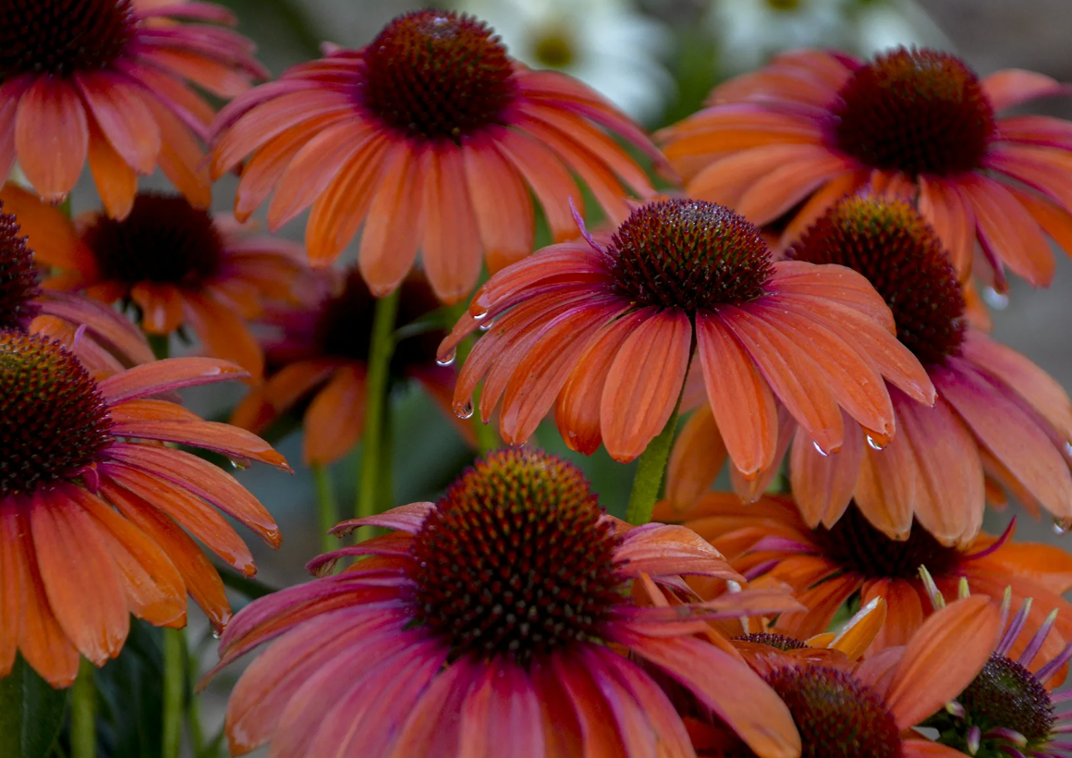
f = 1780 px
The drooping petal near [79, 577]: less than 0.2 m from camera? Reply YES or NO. NO.
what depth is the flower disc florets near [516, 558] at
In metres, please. Approximately 0.288 m.
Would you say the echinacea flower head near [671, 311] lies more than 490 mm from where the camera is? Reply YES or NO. NO.
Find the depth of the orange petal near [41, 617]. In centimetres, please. Approximately 29.0 cm.
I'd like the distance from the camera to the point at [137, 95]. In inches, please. Approximately 15.6 in.
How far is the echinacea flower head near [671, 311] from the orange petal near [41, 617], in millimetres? Approximately 126 mm.
